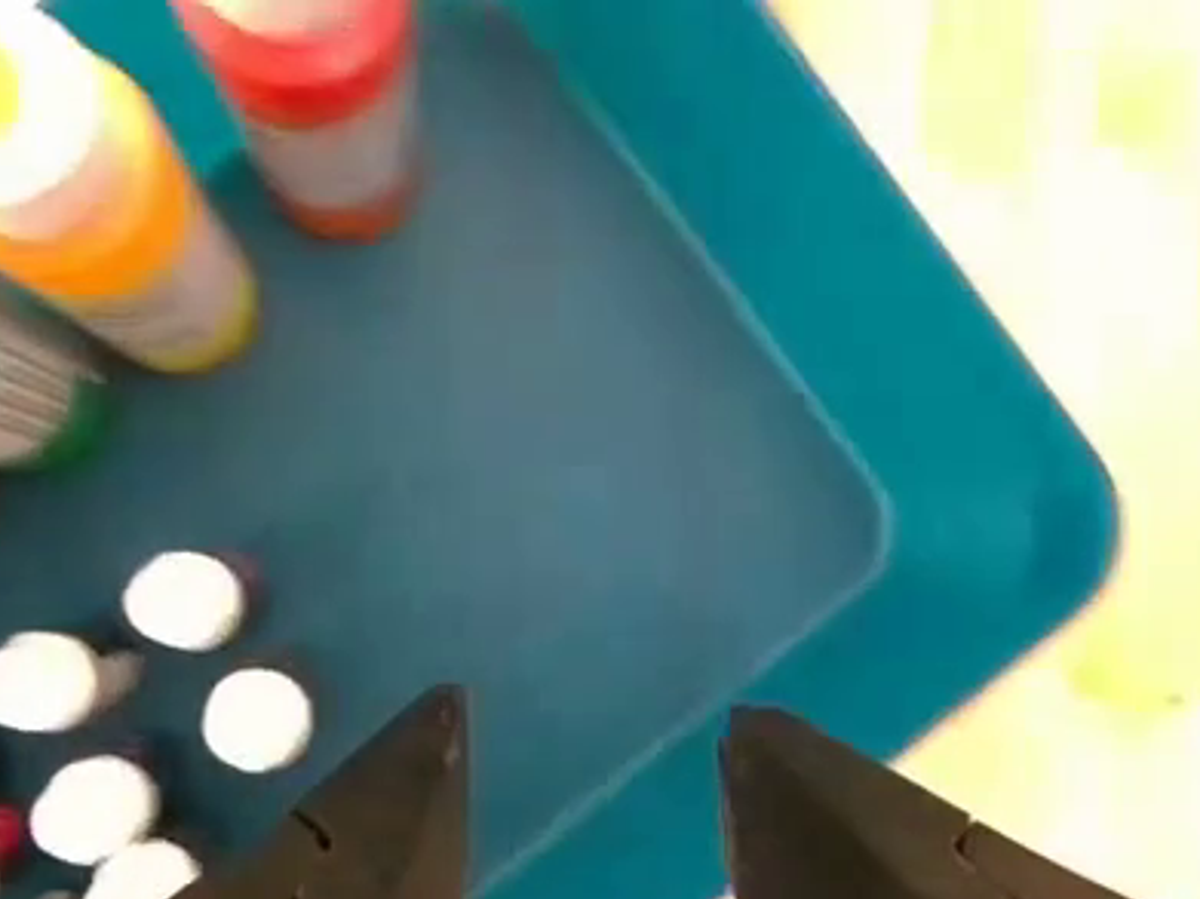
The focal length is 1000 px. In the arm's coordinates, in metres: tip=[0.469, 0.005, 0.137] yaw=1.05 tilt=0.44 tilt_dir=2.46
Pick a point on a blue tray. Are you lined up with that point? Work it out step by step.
Blue tray: at (695, 461)
Spot straight below the gripper: (527, 691)
Offset right in the image ~ 0.039 m
Offset up in the image ~ 0.053 m
Image right, in the arm's axes = (cos(yaw), sin(yaw)) = (cos(1.05), sin(1.05)) = (0.498, 0.867)
Image up, in the arm's axes = (-sin(yaw), cos(yaw)) = (-0.867, 0.498)
Move = offset right * image right + offset up * image up = 0.039 * (0.498, 0.867) + 0.053 * (-0.867, 0.498) = (-0.027, 0.060) m
New position = tip + move = (0.469, 0.005) + (-0.027, 0.060) = (0.442, 0.065) m
Distance to move = sqrt((-0.027)**2 + 0.060**2) = 0.066 m
Lined up (within 0.02 m)? 0.066 >= 0.02, so no
